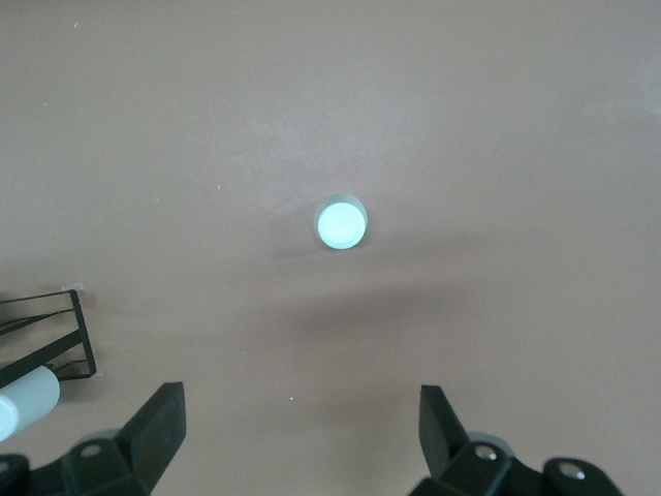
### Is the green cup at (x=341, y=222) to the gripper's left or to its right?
Right.

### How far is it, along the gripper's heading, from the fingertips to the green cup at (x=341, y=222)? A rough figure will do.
32 centimeters.

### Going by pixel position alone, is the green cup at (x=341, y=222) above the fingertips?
Yes.

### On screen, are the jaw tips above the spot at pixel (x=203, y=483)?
Yes.

